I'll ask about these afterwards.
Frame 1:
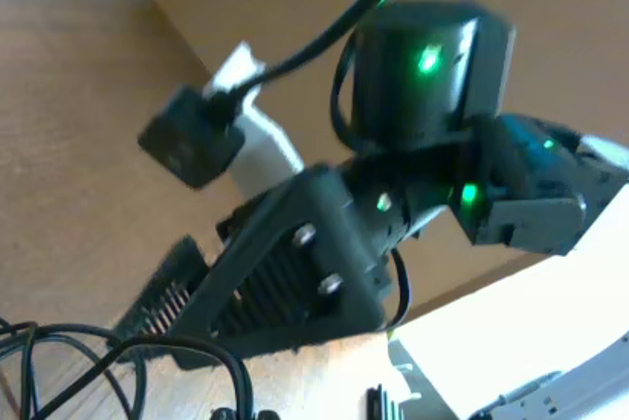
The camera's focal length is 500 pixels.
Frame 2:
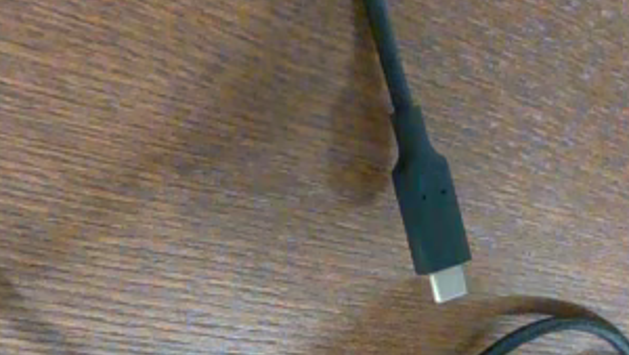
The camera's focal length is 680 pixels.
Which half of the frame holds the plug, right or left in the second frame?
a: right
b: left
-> a
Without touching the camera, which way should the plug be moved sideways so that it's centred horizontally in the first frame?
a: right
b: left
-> a
